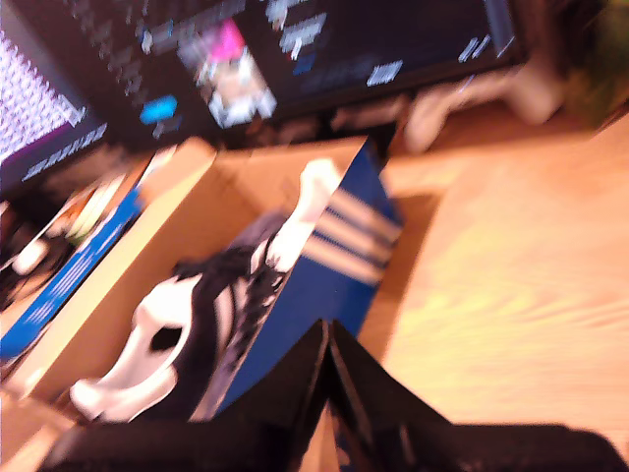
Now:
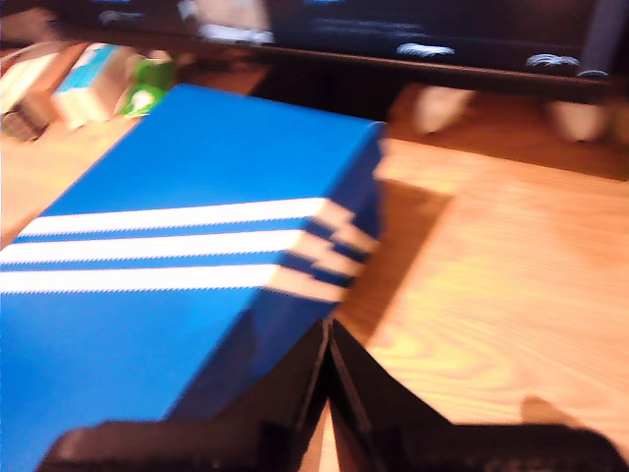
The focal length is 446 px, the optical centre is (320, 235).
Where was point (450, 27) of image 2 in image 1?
[398, 53]
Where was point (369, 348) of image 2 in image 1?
[406, 314]
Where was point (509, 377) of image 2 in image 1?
[526, 300]
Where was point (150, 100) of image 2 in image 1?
hidden
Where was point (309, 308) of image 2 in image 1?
[346, 285]
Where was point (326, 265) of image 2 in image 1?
[352, 248]
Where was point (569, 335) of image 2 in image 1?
[570, 256]
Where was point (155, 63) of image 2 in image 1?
hidden
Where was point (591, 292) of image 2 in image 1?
[580, 220]
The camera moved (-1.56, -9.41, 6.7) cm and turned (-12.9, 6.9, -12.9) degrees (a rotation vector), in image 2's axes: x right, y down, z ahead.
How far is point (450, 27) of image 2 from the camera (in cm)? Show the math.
Same point in image 1: (398, 53)
Lens distortion: small
With the camera's turn undone = (398, 53) rotated by (12.9, -6.9, 12.9) degrees = (404, -53)
Disparity in y = -53 − 27 = -80 px
Pixels from centre = -53 − 235 = -288 px
Depth = (focal length × move down − pixels from centre × move ahead) / disparity = (446 × (-9.41) − (-288) × 6.7) / (-80) = (-4196.86 − (-1929.6)) / (-80) = -2267.26 / (-80) = 28.3 cm
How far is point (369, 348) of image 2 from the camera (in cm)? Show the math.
Same point in image 1: (406, 314)
Lens distortion: small
With the camera's turn undone = (406, 314) rotated by (12.9, -6.9, 12.9) degrees = (343, 224)
Disparity in y = 224 − 348 = -124 px
Pixels from centre = 224 − 235 = -11 px
Depth = (focal length × move down − pixels from centre × move ahead) / disparity = (446 × (-9.41) − (-11) × 6.7) / (-124) = (-4196.86 − (-73.7)) / (-124) = -4123.16 / (-124) = 33.3 cm
